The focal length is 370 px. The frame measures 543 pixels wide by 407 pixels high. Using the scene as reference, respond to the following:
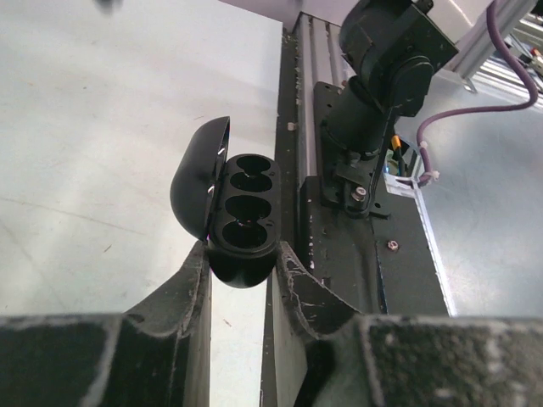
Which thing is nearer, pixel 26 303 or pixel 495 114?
pixel 26 303

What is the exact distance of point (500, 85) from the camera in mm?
681

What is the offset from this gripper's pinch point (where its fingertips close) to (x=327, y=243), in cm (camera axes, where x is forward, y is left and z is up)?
(15.6, -5.6, -1.5)

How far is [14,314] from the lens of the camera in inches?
7.82

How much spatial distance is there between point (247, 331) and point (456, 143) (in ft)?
1.286

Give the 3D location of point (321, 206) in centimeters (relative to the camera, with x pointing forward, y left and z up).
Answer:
(33.0, -4.5, -0.3)

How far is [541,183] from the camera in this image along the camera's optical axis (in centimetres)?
49.3

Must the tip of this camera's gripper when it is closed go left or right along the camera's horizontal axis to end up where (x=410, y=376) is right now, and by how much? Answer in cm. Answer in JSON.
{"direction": "right", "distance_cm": 2.2}

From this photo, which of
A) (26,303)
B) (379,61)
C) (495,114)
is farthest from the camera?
(495,114)

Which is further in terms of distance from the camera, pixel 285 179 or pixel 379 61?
pixel 285 179

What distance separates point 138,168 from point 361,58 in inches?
8.12

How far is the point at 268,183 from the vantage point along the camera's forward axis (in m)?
0.140

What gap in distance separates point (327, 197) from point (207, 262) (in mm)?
226

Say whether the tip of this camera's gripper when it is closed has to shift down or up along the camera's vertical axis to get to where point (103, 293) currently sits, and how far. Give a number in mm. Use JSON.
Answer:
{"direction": "down", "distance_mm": 39}

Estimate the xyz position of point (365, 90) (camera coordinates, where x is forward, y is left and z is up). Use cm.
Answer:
(33.4, -8.4, 10.3)

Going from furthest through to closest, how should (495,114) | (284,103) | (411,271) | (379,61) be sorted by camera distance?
(495,114), (284,103), (411,271), (379,61)

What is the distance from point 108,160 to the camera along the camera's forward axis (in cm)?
28.8

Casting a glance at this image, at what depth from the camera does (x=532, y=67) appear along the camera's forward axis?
81.6 centimetres

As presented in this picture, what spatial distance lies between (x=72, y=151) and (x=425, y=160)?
0.361 m

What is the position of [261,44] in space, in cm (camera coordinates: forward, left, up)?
(49.4, 1.4, 21.6)

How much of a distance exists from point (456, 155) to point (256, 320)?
35.4 cm

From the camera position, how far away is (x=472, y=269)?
342 mm

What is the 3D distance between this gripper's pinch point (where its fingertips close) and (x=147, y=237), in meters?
0.134

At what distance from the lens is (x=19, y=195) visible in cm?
24.4

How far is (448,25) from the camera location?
0.906 feet

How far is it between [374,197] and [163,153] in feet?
0.646

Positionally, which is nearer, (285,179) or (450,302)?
(450,302)
